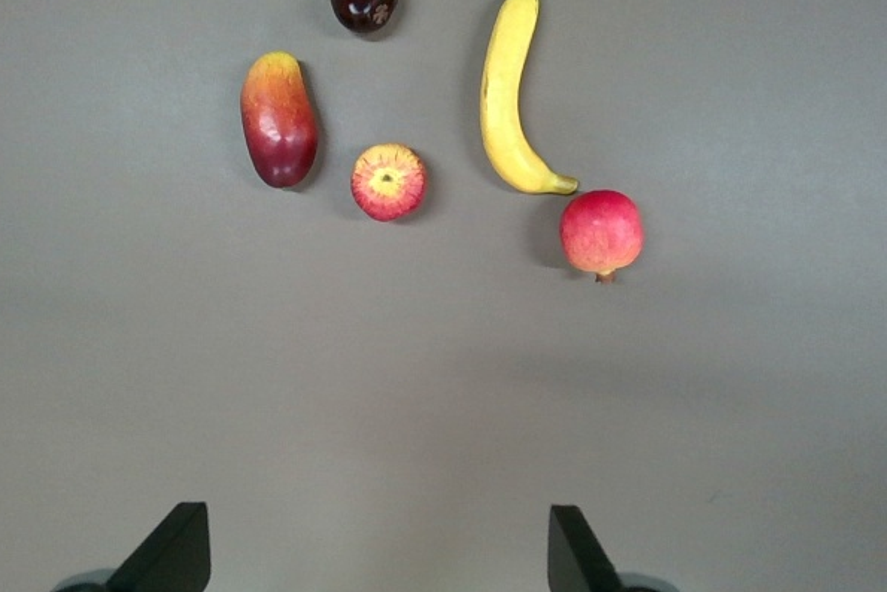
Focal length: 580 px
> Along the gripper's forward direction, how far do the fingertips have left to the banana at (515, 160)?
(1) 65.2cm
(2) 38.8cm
(2)
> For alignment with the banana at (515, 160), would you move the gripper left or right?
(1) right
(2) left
(1)
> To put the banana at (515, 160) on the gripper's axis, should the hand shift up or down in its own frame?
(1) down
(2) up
(2)
